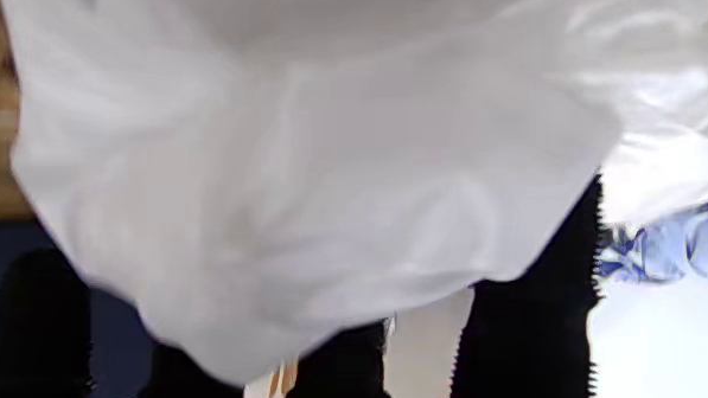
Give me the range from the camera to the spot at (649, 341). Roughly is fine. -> Approximately 1.31 metres.
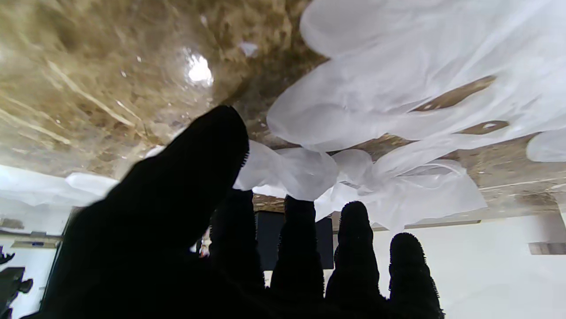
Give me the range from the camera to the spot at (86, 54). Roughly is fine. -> Approximately 0.08 metres.
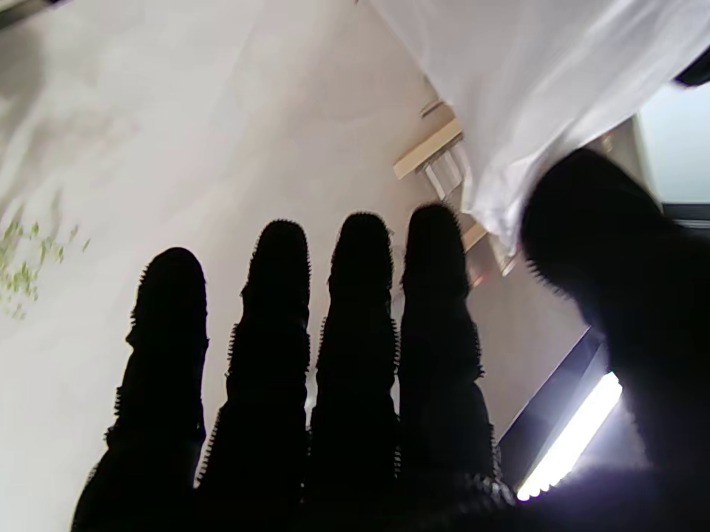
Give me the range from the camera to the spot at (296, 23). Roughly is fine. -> Approximately 0.61 metres.
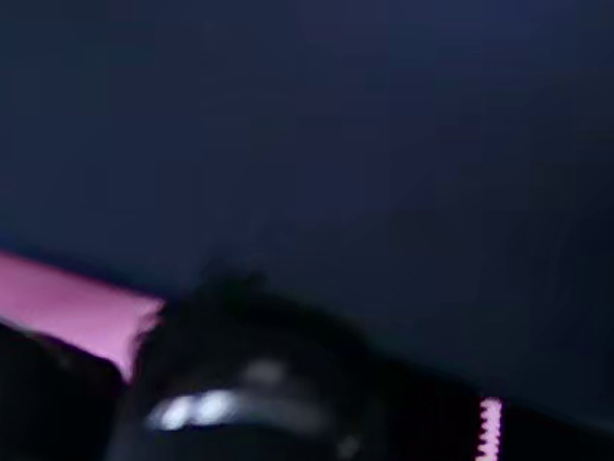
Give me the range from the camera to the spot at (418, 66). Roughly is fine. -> Approximately 0.09 metres.
